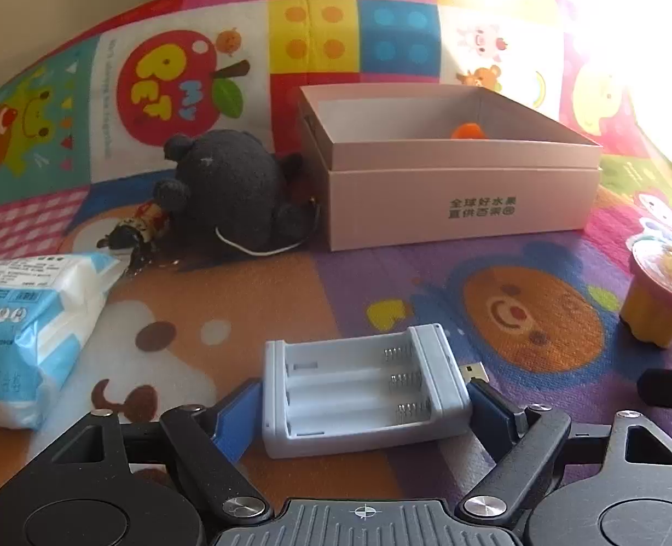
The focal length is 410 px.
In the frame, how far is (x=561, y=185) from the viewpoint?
0.244 m

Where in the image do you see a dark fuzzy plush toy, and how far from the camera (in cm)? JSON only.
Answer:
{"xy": [236, 190], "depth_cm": 21.4}

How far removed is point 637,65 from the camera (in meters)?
0.487

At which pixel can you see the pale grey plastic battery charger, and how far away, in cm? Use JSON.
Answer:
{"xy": [362, 391], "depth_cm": 14.4}

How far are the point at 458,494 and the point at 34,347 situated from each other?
0.595ft

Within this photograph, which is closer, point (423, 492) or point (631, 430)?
point (631, 430)

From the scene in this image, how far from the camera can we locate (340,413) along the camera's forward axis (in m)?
0.139

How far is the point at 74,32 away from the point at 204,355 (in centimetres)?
123.3

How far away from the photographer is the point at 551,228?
26.5 centimetres

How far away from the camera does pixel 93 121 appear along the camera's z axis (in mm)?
356

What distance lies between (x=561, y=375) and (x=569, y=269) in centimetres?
9.5

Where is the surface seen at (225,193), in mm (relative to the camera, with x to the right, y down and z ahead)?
(-60, -43, 213)

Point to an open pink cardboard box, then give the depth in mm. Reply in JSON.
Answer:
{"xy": [451, 190], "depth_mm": 234}

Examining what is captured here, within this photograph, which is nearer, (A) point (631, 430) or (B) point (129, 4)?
(A) point (631, 430)

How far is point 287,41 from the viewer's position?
384mm

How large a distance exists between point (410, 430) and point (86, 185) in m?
0.400

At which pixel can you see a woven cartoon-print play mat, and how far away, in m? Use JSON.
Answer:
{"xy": [526, 266], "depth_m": 0.235}

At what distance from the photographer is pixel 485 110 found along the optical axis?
38.5 centimetres

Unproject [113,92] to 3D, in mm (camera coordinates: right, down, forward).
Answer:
(-238, -191, 356)

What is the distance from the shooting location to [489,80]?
0.449 m
